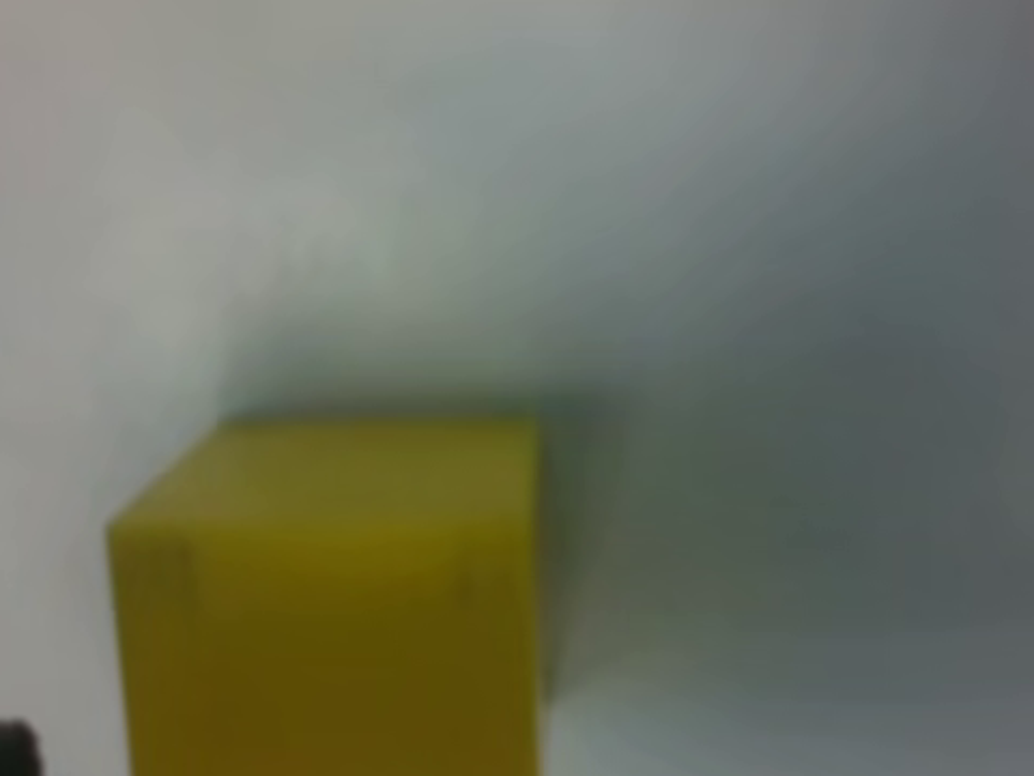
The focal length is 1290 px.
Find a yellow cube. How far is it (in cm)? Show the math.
Pixel: (332, 663)
Opposite edges: (120, 661), (539, 657)
Span in the image = sqrt((539 - 120)**2 + (661 - 657)**2) = 419 px
Physical span ~ 4.0 cm
Distance = focal length * physical span / span in the image = 1290 * 4.0 / 419 = 12.3 cm
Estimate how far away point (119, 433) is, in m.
0.159
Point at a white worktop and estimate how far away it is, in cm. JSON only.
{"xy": [772, 246], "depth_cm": 14.5}
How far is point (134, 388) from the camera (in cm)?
15.8
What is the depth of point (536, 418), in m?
0.154
